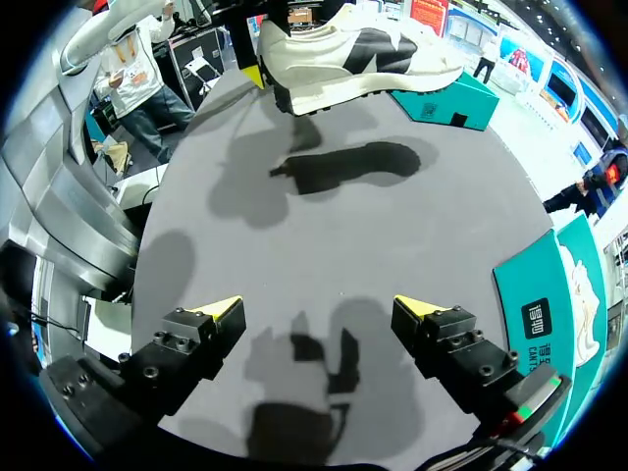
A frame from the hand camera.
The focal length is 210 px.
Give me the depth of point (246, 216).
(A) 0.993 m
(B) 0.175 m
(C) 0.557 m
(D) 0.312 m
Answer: D
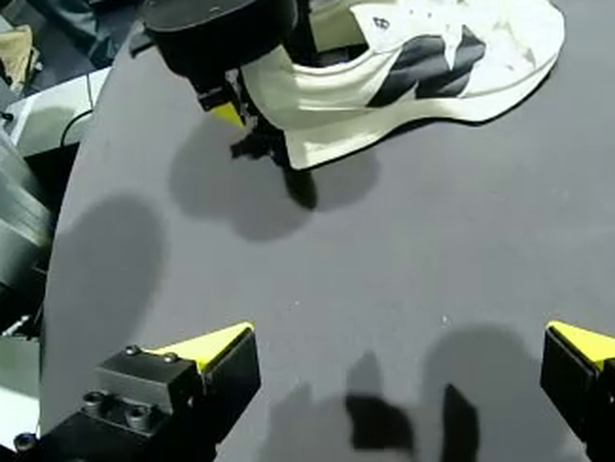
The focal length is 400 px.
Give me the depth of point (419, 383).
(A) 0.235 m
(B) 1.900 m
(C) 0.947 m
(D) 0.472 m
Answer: A
